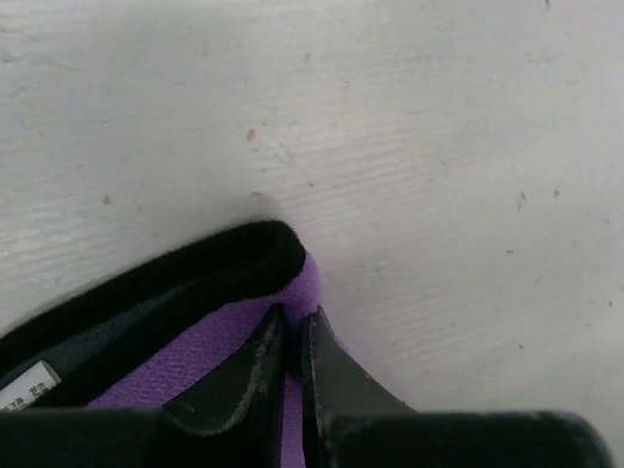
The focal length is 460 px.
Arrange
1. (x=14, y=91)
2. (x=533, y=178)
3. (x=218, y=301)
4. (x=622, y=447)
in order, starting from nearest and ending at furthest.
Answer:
(x=14, y=91), (x=218, y=301), (x=533, y=178), (x=622, y=447)

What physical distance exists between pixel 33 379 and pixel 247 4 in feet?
0.403

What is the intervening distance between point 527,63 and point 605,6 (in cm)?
3.2

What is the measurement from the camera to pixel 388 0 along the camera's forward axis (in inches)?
5.14

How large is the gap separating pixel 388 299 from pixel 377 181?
0.147ft

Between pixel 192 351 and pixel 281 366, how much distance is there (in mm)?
59

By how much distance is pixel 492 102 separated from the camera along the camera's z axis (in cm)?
15.0

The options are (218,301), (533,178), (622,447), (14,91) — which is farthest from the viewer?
(622,447)

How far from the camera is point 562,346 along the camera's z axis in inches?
7.93

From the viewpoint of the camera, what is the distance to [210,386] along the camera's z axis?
8.4 cm

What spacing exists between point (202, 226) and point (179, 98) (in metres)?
0.038

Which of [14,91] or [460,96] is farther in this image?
[460,96]

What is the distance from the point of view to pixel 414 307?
17.2 centimetres

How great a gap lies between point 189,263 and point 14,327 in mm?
55

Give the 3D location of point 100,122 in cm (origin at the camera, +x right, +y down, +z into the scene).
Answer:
(-5.6, -3.0, 12.4)

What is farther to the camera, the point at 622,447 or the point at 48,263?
the point at 622,447

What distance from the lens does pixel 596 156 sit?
16.8 centimetres

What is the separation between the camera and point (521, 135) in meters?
0.157

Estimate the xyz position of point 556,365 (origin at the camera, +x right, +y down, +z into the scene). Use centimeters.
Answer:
(11.1, 6.0, 20.5)

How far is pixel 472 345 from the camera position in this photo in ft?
0.614

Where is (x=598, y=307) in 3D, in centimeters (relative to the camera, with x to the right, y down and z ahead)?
(12.6, 3.2, 19.8)

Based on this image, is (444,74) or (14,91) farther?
(444,74)

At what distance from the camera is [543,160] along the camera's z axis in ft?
0.535
